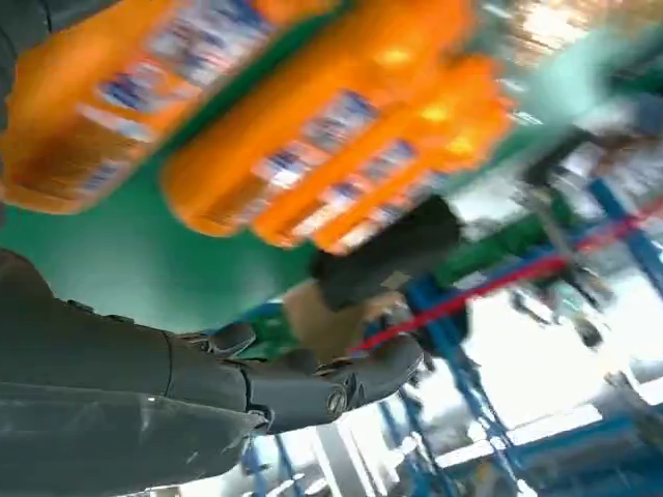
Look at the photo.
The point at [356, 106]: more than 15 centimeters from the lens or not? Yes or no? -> Yes
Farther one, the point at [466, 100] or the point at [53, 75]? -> The point at [466, 100]
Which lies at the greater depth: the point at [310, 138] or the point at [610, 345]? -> The point at [610, 345]
